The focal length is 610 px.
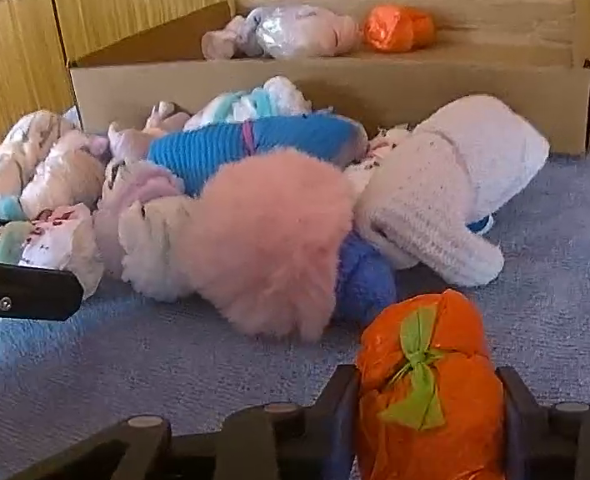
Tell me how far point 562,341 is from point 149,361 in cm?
13.7

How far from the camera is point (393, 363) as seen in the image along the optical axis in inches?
4.66

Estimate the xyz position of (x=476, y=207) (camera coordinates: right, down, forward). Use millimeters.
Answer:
(65, -12, 219)

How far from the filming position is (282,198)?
0.191 m

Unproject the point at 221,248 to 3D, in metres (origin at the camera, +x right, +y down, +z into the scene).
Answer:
(-0.023, 0.003, 0.192)

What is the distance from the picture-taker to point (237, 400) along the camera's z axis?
0.187 metres

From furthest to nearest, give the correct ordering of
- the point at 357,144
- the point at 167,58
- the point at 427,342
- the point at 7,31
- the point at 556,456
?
1. the point at 7,31
2. the point at 167,58
3. the point at 357,144
4. the point at 427,342
5. the point at 556,456

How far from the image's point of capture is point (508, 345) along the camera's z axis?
0.185 m

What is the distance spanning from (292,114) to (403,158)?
86 mm

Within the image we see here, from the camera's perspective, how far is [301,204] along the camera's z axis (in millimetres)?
190

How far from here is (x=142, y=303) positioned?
236mm

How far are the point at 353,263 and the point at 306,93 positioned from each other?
0.139 meters

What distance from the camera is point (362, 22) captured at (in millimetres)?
491

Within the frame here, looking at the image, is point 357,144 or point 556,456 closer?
point 556,456

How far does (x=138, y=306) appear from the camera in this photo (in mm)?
234

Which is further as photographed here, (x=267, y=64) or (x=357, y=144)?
(x=267, y=64)

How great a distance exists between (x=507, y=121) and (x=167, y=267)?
138 mm

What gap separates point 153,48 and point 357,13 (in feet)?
0.562

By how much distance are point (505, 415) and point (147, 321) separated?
0.498ft

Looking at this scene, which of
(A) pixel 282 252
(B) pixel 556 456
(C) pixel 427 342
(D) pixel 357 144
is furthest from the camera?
(D) pixel 357 144

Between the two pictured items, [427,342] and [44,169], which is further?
[44,169]

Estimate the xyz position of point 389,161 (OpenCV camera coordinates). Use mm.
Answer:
(33, -28, 218)

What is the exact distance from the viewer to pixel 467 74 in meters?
0.271
